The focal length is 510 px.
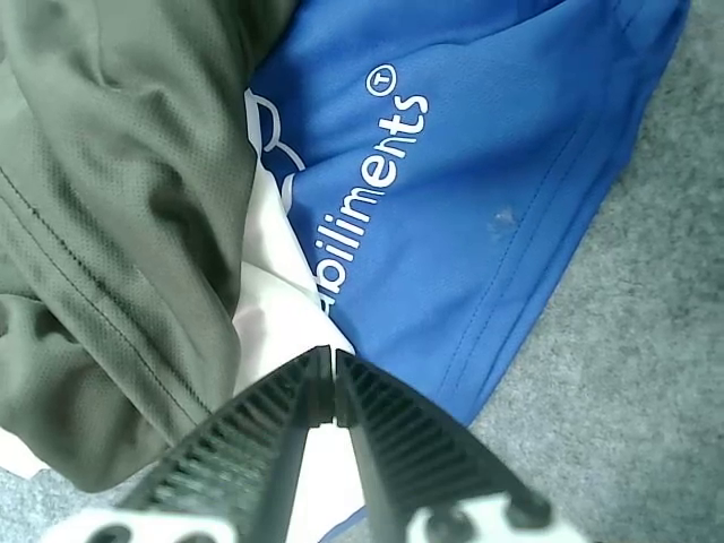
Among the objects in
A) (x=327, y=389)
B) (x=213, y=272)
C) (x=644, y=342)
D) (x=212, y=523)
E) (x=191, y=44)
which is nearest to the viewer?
(x=212, y=523)

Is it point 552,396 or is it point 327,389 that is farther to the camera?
point 552,396

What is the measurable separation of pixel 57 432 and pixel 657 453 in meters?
0.234

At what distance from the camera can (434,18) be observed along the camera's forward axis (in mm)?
189

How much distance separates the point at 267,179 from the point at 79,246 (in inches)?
2.72

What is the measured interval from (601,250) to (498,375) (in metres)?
0.065

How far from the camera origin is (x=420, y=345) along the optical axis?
0.220m

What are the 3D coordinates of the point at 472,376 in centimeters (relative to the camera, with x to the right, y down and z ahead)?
(4.7, 4.4, 21.7)

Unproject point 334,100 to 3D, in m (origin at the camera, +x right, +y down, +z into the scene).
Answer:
(-0.011, -0.069, 0.204)

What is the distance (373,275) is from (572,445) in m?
0.111

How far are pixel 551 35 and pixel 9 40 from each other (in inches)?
7.24

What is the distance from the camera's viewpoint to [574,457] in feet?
0.718

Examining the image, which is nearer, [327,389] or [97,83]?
[327,389]

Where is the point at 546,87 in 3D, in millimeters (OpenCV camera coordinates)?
(66, -66, 182)

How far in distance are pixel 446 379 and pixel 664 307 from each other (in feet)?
0.300

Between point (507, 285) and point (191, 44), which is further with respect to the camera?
point (507, 285)

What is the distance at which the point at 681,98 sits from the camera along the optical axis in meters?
0.190

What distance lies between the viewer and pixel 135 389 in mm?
184

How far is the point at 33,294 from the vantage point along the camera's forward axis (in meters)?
0.179

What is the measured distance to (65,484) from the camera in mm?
267

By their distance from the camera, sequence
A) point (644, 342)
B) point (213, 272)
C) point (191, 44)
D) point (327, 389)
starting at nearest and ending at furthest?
1. point (327, 389)
2. point (191, 44)
3. point (213, 272)
4. point (644, 342)

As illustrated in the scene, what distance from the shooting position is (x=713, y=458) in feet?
0.691

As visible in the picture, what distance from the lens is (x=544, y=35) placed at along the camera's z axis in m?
0.177
